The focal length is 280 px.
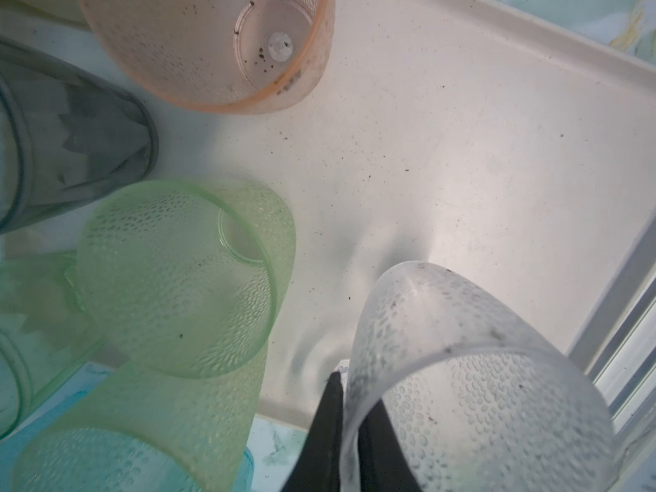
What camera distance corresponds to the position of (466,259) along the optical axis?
6.61 inches

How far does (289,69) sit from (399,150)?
3.56 inches

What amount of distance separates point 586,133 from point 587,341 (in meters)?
0.125

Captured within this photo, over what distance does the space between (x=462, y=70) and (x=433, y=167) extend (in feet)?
0.159

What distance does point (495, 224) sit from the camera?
159 millimetres

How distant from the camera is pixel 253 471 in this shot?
24.9 centimetres

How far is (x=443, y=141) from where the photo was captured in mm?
148

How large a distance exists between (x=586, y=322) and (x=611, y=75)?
0.457 feet

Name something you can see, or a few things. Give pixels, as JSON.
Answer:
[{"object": "clear dimpled glass", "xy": [470, 383]}, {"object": "green glass", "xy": [185, 277]}]

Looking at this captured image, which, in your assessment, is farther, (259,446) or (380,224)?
(259,446)

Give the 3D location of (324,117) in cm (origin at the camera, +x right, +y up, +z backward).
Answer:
(-0.1, 6.8, -15.2)

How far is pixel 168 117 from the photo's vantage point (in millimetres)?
164

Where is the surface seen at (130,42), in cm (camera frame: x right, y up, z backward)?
(-6.2, 6.0, -8.8)

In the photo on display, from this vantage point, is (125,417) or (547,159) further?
(547,159)

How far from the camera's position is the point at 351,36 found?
138 millimetres

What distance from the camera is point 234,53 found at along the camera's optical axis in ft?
0.484

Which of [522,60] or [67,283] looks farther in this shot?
[67,283]

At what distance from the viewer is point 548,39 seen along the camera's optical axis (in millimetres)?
125
